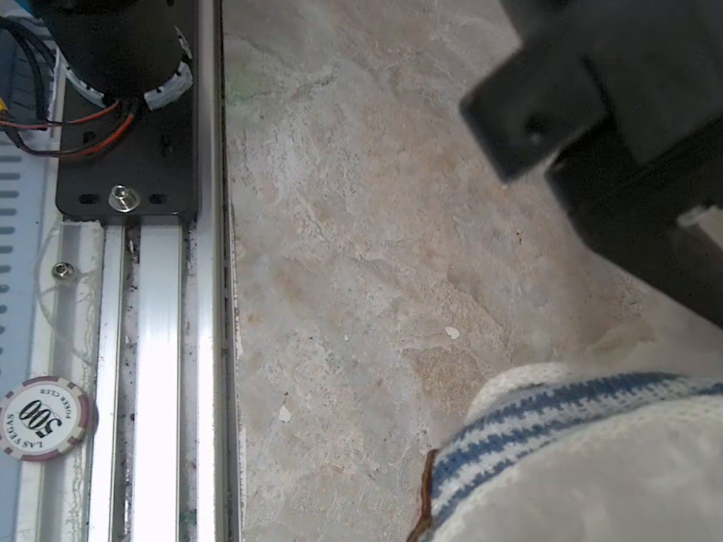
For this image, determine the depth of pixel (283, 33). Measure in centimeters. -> 41.6 centimeters
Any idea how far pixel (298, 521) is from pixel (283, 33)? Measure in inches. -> 12.5 inches
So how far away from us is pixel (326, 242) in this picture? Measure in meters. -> 0.344 meters
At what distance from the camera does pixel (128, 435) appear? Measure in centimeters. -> 29.6 centimeters
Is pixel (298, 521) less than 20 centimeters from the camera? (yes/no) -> no
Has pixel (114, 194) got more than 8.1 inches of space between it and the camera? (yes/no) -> yes
